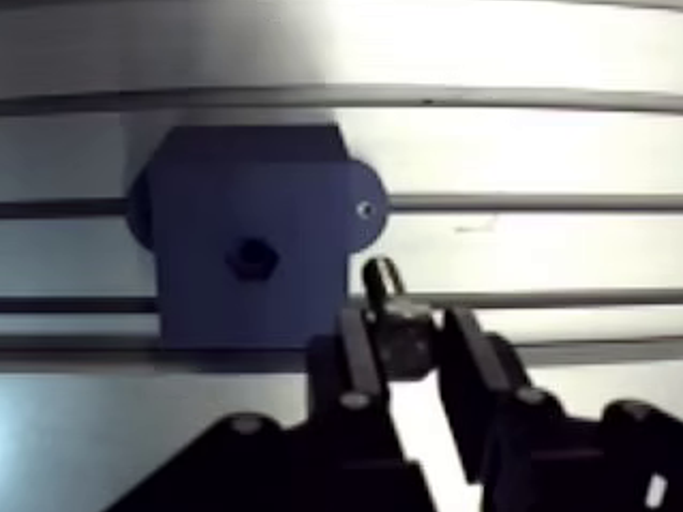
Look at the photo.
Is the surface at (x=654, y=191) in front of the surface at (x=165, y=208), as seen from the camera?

No.

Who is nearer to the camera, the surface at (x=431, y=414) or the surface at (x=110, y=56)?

The surface at (x=110, y=56).

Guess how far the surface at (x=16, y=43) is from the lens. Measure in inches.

13.4in.

